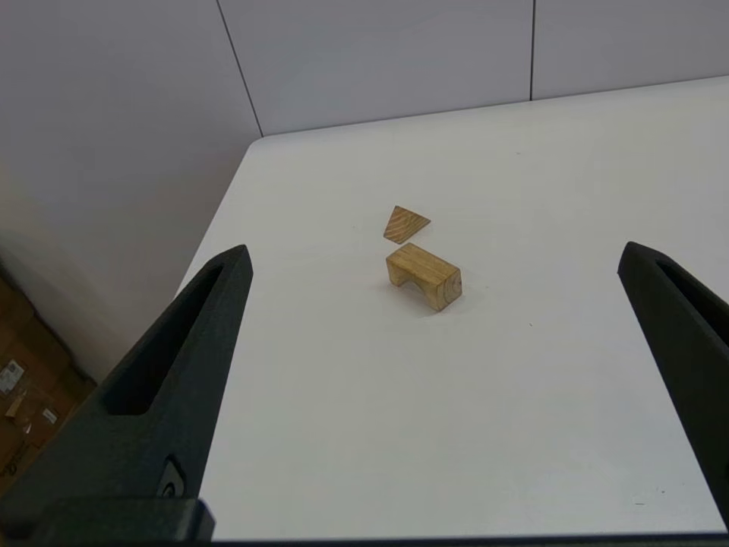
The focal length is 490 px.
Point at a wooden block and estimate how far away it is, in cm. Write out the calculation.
Pixel: (414, 267)
Opposite edges: (390, 255), (458, 296)
Apparent size = √((458 - 390)² + (296 - 255)²) = 79 px
Real size ≈ 6.8 cm
Distance from the camera = focal length · real size / apparent size = 490 · 6.8 / 79 = 42.2 cm
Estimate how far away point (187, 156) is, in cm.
74.1
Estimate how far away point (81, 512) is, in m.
0.06
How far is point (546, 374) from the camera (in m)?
0.35
